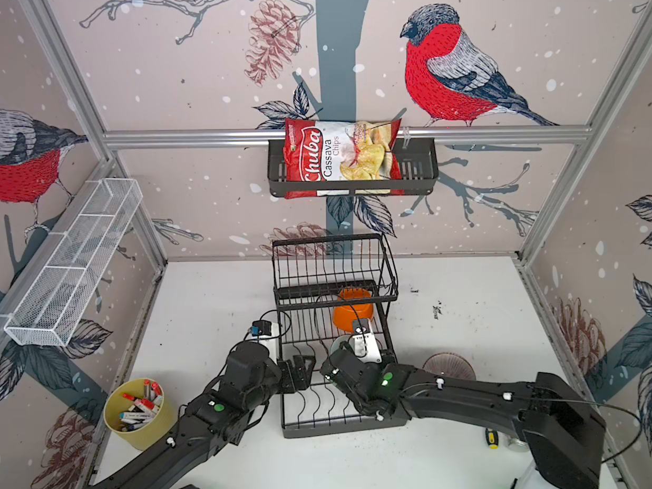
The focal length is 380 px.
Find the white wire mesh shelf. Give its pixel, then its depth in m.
(103, 215), 0.897 m
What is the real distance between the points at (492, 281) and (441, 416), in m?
0.736
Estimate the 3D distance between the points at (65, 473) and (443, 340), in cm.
96.5
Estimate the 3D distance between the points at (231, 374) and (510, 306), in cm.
85.2
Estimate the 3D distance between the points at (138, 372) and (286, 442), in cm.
43.1
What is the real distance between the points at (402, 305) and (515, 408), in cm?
64.1
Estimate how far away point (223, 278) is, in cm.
118.6
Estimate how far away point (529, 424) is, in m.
0.452
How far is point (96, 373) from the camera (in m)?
0.955
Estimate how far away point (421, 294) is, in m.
1.143
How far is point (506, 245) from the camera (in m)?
1.244
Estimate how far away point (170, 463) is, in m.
0.501
